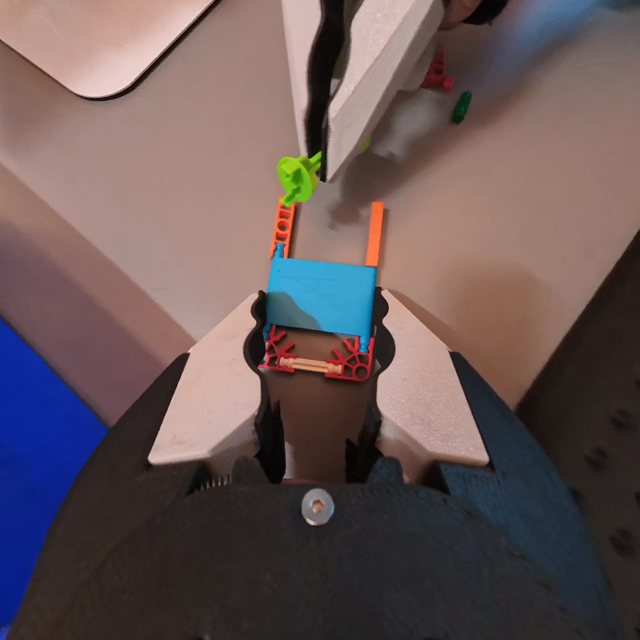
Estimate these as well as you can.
Quick one: depth of the spot at pixel (557, 273)? Measure in cm. A rough figure will do. Use a full sentence.
=> Looking through the camera, the spot at pixel (557, 273) is about 15 cm away.
In terms of distance to the camera, which is greater: the spot at pixel (17, 449) or the spot at pixel (195, 112)? Use a full sentence.
=> For the spot at pixel (17, 449) versus the spot at pixel (195, 112), the deeper object is the spot at pixel (195, 112).
The spot at pixel (195, 112) is how far from the spot at pixel (192, 82)? Measure in cm. A rough figure will do. Use a full sentence.
=> As the crow flies, the spot at pixel (192, 82) to the spot at pixel (195, 112) is 2 cm.
If you stretched a string from the flat blue panel at pixel (320, 299) straight to the spot at pixel (17, 449), how long would it be? Measure in cm. A rough figure will do. Use a full sentence.
=> The flat blue panel at pixel (320, 299) and the spot at pixel (17, 449) sit about 13 cm from each other.
Range to the flat blue panel at pixel (320, 299)? Measure in cm. A rough figure will do. Use a full sentence.
=> The estimated depth of the flat blue panel at pixel (320, 299) from the camera is 14 cm.
